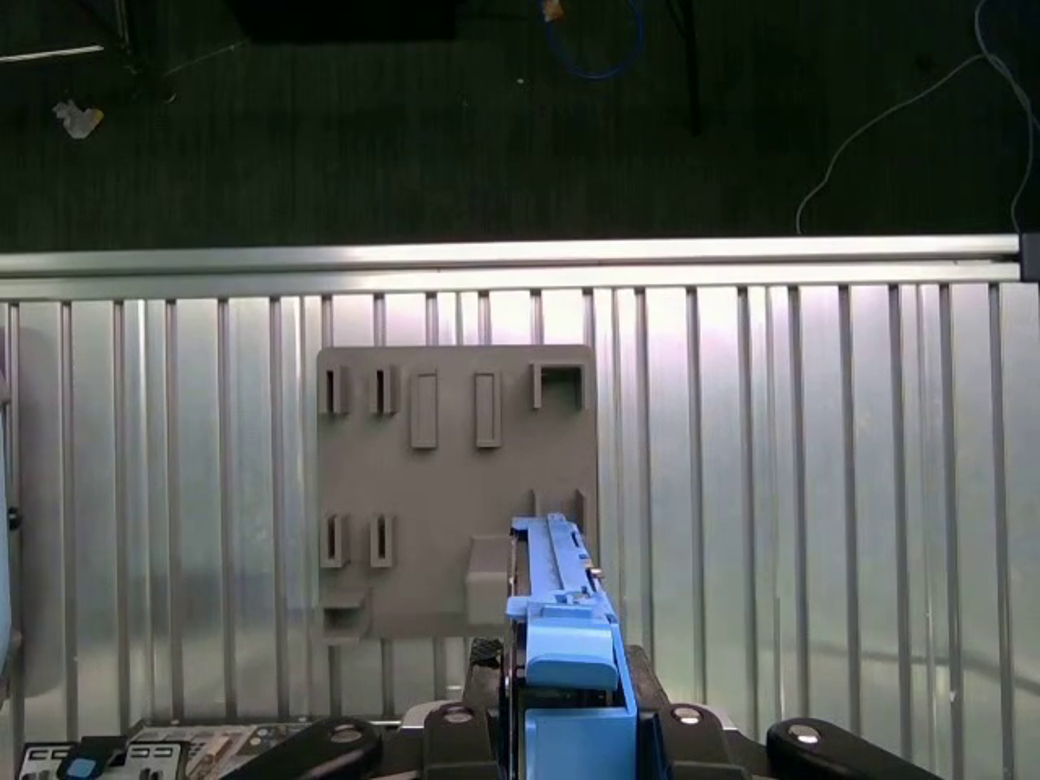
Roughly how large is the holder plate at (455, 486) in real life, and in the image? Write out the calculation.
Physical size ≈ 21.5 cm
Opposite edges: (456, 346), (456, 636)
Apparent size = 636 - 346 = 290 px
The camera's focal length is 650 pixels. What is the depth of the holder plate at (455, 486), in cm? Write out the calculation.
Distance = focal length * physical size / apparent size = 650 * 21.5 / 290 = 48.2 cm
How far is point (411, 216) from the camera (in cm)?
131.8
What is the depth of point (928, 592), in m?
0.496
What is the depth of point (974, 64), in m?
1.365
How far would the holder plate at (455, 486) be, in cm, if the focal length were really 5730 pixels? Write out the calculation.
Distance = focal length * physical size / apparent size = 5730 * 21.5 / 290 = 424.8 cm
